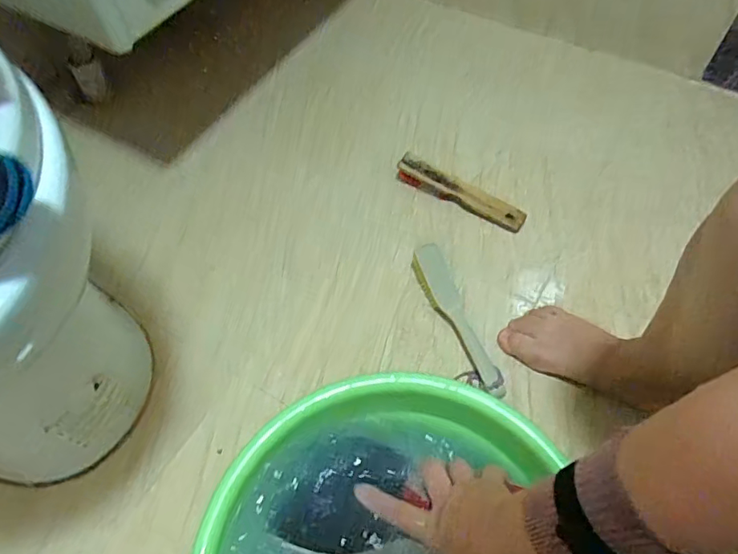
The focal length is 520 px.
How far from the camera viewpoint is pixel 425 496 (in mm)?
486

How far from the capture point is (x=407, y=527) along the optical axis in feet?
1.528

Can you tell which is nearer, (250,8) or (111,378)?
(111,378)

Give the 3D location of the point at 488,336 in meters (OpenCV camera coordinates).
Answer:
(0.160, 0.080, 0.693)

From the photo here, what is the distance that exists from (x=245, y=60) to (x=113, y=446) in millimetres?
680

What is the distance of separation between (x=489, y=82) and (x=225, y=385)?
0.728m

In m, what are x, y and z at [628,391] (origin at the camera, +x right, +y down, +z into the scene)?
(0.312, 0.138, 0.622)

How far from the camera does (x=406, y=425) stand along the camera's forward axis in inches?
22.38

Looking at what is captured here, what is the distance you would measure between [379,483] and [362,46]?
791mm

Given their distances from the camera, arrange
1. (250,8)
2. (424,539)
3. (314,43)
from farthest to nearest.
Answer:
(314,43) → (250,8) → (424,539)

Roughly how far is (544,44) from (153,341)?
32.87 inches

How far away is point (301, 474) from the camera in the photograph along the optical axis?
19.75 inches

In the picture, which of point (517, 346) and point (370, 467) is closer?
point (370, 467)

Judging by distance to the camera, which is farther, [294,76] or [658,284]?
[294,76]

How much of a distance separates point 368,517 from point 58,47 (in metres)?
0.893

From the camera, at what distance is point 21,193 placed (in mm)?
285

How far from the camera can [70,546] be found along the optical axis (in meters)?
0.567

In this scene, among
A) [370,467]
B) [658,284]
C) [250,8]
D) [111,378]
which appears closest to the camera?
[370,467]

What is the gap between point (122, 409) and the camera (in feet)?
2.036

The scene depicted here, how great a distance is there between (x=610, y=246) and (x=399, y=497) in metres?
0.504

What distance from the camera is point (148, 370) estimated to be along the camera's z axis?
2.237 feet

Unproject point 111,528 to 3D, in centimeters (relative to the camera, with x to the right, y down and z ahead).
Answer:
(-29.3, 28.6, 58.8)

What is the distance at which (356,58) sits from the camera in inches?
38.34
